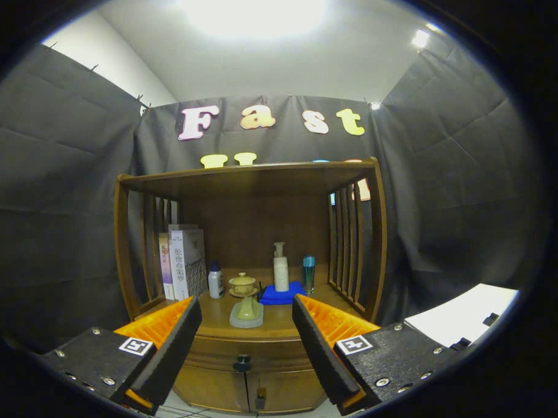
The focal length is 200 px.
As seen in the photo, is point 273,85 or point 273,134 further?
point 273,85

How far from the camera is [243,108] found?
4.146 feet

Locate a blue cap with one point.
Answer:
[215, 267]

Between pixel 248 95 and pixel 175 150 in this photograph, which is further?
pixel 248 95

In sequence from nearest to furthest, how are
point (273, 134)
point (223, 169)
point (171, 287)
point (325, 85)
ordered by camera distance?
point (223, 169) → point (171, 287) → point (273, 134) → point (325, 85)

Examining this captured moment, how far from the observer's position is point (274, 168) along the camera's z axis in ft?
1.171

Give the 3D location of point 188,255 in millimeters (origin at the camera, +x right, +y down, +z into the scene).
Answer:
(-235, 143, 477)

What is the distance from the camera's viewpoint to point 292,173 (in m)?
0.388

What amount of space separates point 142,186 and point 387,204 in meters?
1.307

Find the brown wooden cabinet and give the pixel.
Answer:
(250, 363)

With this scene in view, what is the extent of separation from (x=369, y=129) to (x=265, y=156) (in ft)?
2.967

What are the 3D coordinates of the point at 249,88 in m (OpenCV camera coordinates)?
(-0.330, -1.978, 2.362)

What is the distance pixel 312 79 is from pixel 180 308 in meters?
2.898

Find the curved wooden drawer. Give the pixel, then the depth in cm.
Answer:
(215, 359), 30.6 cm

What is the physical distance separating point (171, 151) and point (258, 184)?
923mm

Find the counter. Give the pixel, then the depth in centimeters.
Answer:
(278, 324), 37.6 centimeters

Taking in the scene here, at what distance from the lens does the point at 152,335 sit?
0.225 feet

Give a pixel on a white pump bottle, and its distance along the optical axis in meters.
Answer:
(281, 267), 0.579 meters

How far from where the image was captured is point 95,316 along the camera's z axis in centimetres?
49.7

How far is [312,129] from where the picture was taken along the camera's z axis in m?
1.292

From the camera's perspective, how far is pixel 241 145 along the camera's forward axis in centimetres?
118.1

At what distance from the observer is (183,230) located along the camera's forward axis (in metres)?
0.461

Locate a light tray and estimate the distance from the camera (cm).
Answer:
(245, 322), 35.4 cm
